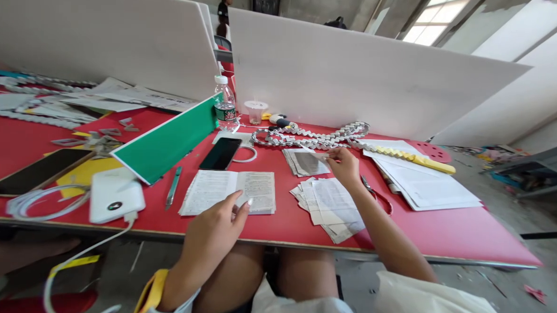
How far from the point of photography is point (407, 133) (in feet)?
2.219

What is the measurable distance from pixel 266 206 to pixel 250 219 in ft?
0.156

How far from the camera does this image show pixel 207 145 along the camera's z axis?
1.591 ft

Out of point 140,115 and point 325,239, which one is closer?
point 325,239

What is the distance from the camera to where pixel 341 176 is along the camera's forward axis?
31.4 centimetres

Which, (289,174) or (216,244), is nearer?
(216,244)

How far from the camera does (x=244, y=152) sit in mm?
467

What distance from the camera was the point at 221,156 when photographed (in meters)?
0.584

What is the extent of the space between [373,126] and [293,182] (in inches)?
21.75

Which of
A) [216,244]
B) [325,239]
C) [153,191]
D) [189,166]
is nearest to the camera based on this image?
[216,244]

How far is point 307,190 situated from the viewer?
38.8 cm

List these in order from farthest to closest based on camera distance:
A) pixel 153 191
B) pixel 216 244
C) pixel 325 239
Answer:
pixel 153 191, pixel 325 239, pixel 216 244

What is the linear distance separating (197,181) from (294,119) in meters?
0.494

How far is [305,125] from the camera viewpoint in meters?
0.659

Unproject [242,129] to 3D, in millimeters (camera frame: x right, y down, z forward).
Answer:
(-138, -139, 569)

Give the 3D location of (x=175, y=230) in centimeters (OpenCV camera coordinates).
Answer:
(-20.0, 18.9, 30.2)

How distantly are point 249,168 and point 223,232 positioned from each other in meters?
0.238

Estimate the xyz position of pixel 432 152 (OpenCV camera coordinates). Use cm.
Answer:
(119.8, -3.7, 109.5)

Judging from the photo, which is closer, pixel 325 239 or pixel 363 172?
pixel 325 239

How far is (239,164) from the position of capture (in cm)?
43.3

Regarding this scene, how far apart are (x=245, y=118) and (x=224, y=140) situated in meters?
0.157

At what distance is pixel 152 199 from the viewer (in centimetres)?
33.6

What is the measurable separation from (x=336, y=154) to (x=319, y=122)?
36.3cm
